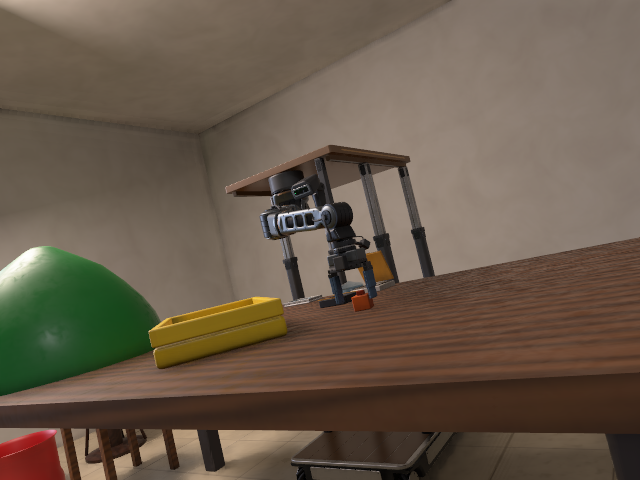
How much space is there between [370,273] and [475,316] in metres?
0.465

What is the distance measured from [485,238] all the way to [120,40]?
3.175 meters

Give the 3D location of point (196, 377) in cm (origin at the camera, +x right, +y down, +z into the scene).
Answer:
(-21.9, 24.3, 83.3)

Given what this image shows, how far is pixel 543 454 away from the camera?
6.054 ft

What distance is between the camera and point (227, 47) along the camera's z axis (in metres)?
3.794

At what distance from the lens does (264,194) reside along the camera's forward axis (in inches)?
87.93

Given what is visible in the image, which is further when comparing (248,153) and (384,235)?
(248,153)

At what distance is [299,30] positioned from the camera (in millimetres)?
3795

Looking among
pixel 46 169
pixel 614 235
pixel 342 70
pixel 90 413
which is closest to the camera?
pixel 90 413

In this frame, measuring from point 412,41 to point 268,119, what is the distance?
5.642ft

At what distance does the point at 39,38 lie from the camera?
3.102 metres

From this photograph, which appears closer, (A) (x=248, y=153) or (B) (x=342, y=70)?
(B) (x=342, y=70)

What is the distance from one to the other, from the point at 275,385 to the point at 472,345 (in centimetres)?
26.2

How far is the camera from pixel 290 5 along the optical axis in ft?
11.184

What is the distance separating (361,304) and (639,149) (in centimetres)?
303.6

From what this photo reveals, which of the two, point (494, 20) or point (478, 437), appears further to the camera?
point (494, 20)

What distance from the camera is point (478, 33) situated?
379.7 cm

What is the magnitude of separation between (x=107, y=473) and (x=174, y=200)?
329.6 centimetres

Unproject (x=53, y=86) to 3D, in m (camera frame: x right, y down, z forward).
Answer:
(-2.130, -1.227, 3.761)

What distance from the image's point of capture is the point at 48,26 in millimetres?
3001

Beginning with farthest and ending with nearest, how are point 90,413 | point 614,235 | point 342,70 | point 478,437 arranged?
point 342,70, point 614,235, point 478,437, point 90,413

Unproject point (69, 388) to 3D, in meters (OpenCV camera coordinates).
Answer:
(-0.575, 0.341, 1.081)

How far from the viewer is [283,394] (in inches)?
23.27
